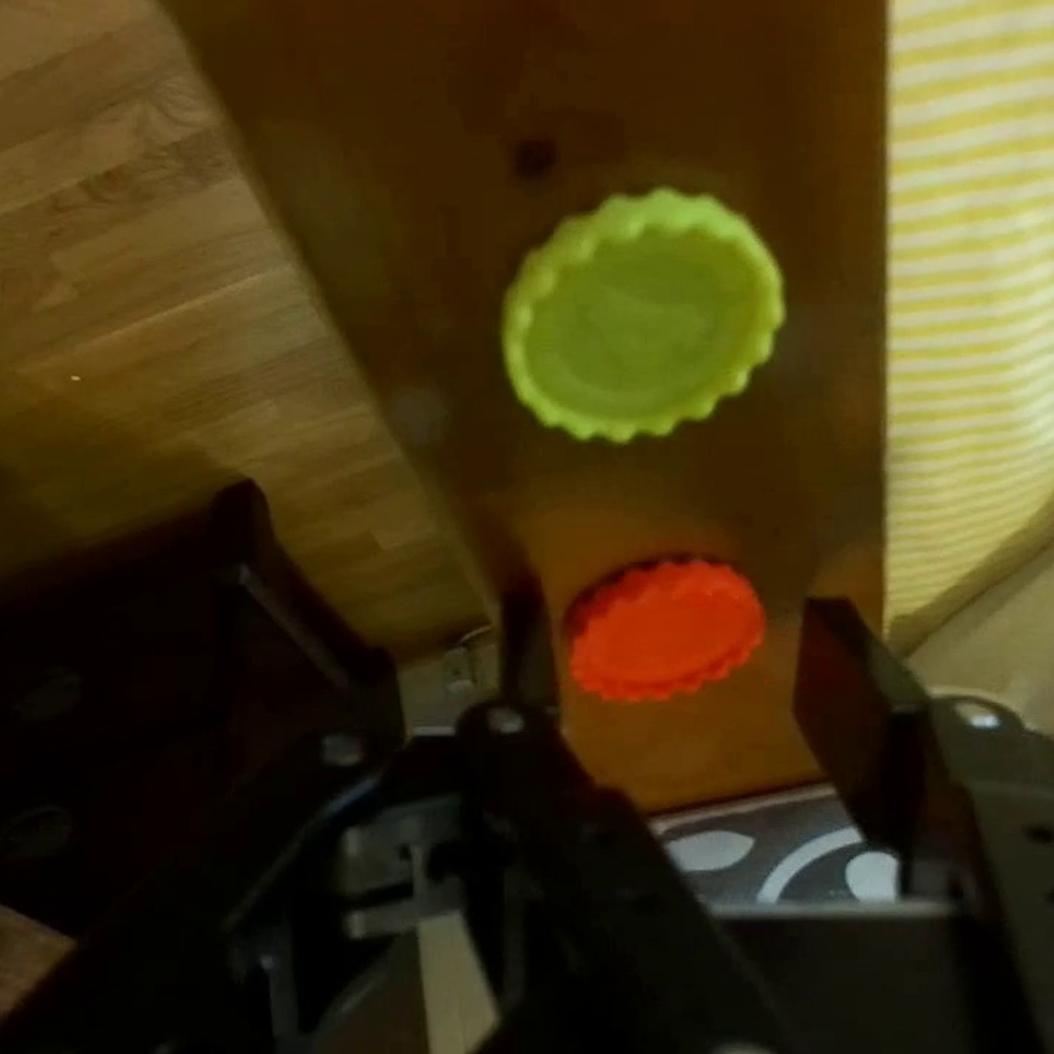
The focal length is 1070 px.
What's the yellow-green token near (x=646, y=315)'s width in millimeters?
about 32mm
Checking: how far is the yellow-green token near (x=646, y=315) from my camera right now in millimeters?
about 123mm
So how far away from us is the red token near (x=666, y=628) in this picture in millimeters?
about 170mm
